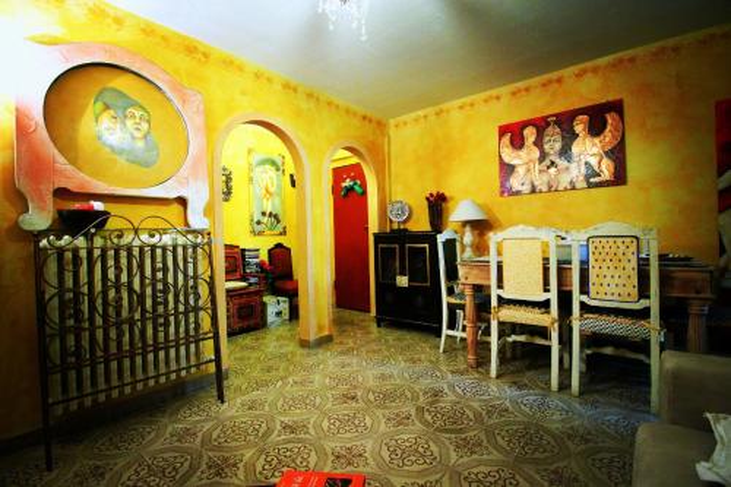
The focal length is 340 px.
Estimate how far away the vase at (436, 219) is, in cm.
423.4
